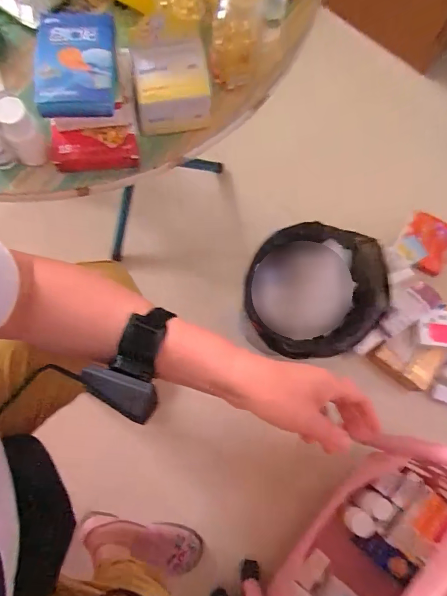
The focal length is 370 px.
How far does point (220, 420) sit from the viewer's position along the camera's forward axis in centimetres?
81.4

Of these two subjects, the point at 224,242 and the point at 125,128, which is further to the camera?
the point at 224,242

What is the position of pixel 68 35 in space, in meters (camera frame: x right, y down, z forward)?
(-0.144, -0.238, 0.345)

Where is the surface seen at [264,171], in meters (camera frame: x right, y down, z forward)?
(0.139, -0.450, 1.401)

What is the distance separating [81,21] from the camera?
0.35 metres

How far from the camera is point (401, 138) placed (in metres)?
1.21

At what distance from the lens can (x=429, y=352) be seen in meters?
0.82

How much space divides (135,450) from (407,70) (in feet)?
3.70

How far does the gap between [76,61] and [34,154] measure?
0.305 ft

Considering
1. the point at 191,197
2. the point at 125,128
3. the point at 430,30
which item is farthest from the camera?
the point at 430,30

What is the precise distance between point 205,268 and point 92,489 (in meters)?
0.54

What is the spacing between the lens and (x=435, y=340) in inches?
31.48

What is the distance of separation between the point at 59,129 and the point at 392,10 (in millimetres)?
801

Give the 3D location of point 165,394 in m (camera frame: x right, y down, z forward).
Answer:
(-0.132, 0.219, 0.805)

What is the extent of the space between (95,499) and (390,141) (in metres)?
1.28

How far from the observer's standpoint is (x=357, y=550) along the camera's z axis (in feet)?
2.08

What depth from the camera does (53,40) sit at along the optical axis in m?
0.34

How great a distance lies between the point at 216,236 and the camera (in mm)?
807

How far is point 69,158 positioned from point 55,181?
0.119ft

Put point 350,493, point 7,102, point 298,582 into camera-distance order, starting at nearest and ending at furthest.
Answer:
point 7,102 → point 298,582 → point 350,493

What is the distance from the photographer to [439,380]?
83.9cm

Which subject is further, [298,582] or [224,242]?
[224,242]

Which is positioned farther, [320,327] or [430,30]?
[430,30]
